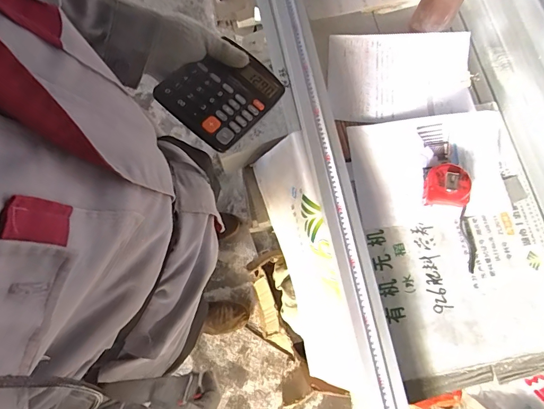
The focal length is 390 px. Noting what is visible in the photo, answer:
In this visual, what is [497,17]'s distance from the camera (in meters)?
0.831

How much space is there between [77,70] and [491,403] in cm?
141.0

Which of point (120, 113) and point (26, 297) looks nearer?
point (26, 297)

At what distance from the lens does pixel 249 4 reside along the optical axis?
4.583 ft

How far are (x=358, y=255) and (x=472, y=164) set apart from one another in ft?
1.031

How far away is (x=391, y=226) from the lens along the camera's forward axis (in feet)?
2.432

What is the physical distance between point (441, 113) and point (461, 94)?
0.097m

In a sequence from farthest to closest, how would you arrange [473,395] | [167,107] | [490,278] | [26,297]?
[473,395], [490,278], [167,107], [26,297]

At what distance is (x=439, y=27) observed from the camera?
77.3 cm

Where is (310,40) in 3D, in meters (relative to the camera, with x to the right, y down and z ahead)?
(0.079, -0.336, 0.786)

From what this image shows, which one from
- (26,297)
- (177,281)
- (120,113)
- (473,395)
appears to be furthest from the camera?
(473,395)

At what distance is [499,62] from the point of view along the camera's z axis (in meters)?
0.828

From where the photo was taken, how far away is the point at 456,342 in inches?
27.10

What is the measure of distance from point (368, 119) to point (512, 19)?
1.242 feet

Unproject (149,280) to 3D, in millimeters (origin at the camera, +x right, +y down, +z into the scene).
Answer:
(-107, 67, 340)

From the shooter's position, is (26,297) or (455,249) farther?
(455,249)

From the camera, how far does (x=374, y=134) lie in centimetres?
77.3

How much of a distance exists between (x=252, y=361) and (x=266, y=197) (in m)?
0.619

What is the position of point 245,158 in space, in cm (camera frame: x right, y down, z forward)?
(-6.4, -11.2, 93.1)

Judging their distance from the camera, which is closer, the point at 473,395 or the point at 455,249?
the point at 455,249

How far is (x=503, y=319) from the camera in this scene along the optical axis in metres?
0.696

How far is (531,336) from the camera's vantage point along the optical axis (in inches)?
27.01

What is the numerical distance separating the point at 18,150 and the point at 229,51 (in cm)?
35.3
